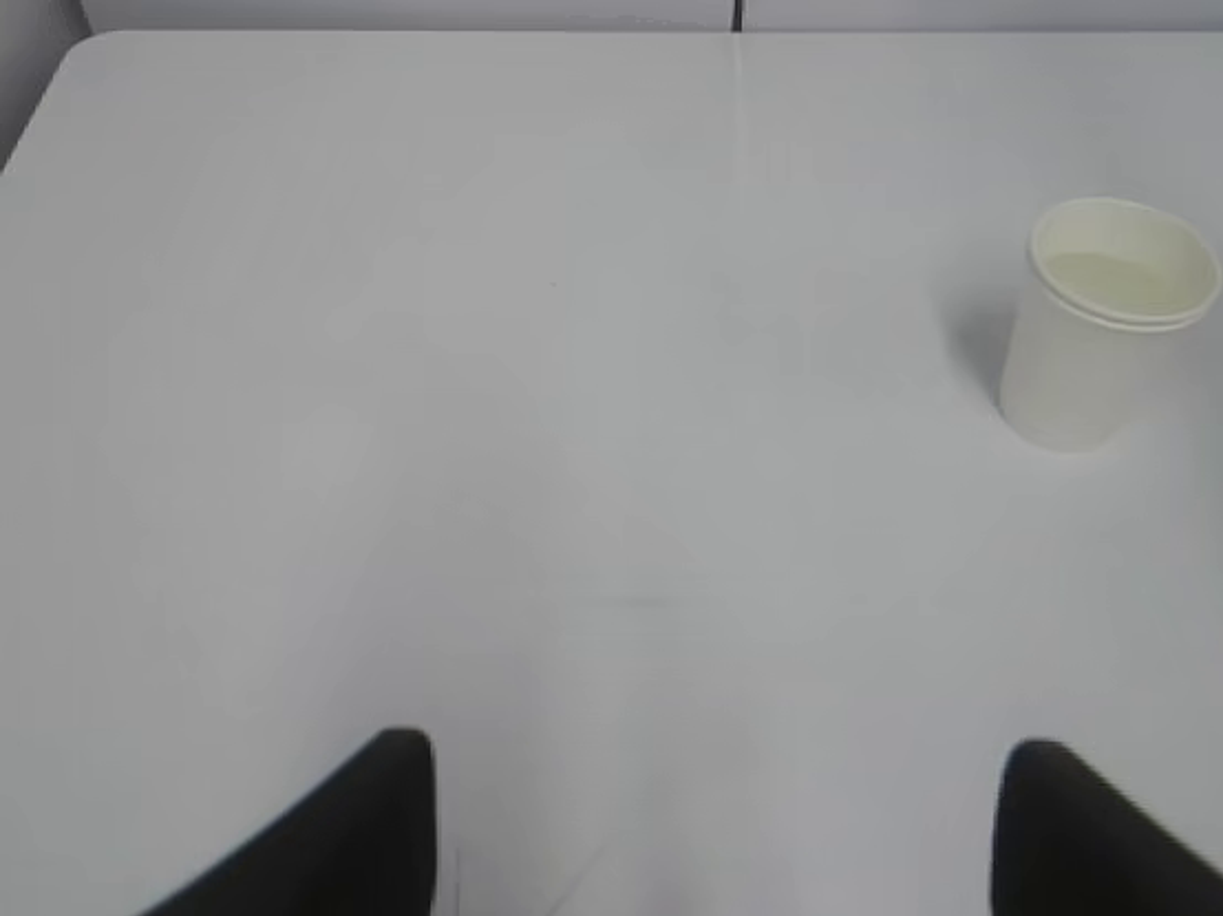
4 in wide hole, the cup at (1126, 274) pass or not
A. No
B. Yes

B

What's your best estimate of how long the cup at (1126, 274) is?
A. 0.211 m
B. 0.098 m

B

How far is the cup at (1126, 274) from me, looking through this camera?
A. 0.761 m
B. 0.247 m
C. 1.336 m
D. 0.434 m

D

